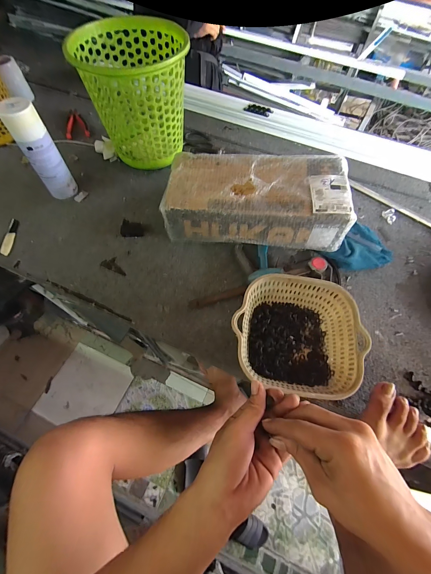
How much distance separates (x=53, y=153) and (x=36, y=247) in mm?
218

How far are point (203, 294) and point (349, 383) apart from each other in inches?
12.19

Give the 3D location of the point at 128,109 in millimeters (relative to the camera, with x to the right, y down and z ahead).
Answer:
(-188, -385, 548)

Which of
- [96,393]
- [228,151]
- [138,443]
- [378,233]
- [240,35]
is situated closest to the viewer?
[138,443]

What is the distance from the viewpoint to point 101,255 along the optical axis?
596mm

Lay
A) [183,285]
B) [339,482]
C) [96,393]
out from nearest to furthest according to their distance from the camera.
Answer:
[339,482], [183,285], [96,393]

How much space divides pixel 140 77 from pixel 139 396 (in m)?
1.47

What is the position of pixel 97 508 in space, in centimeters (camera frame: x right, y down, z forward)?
(-16.9, 31.7, 36.3)

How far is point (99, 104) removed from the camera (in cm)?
56.9

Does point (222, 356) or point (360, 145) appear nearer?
point (222, 356)

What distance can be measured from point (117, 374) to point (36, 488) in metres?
1.25

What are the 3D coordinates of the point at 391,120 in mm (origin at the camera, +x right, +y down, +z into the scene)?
(1111, -1051, 1604)

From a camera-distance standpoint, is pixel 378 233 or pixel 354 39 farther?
pixel 354 39

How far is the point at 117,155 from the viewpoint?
2.396 feet

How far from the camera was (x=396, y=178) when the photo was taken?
2.447ft

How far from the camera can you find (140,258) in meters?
0.59

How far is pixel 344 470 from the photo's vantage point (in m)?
0.22

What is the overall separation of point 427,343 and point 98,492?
63.8 centimetres

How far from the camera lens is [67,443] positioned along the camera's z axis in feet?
1.25

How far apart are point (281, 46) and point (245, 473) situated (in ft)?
7.81

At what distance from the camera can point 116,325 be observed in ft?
3.04

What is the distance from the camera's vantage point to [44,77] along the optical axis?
1.03 meters

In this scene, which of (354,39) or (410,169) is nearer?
(410,169)
